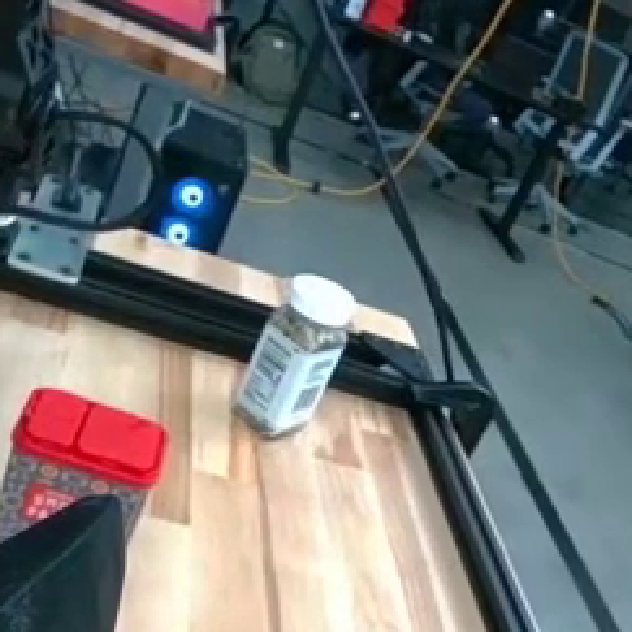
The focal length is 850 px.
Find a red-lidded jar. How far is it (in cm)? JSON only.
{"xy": [87, 451], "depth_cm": 36.7}
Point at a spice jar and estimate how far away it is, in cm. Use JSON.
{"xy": [300, 344], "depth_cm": 55.1}
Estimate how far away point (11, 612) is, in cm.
7.7
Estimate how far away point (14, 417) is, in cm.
49.4
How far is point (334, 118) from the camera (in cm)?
488.2
